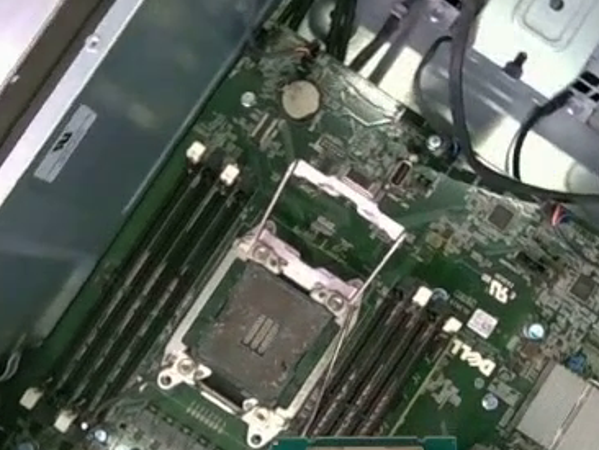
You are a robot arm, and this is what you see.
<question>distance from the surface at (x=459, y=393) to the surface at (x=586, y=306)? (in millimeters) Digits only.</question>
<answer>84</answer>
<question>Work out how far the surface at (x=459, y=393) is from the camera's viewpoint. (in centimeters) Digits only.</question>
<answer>33.6</answer>
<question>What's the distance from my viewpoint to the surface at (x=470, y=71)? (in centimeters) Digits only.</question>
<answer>36.7</answer>
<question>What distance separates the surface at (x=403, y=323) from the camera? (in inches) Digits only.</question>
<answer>13.2</answer>
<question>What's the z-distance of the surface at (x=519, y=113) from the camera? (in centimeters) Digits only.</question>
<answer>36.6</answer>
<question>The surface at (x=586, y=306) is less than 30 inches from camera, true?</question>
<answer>Yes</answer>
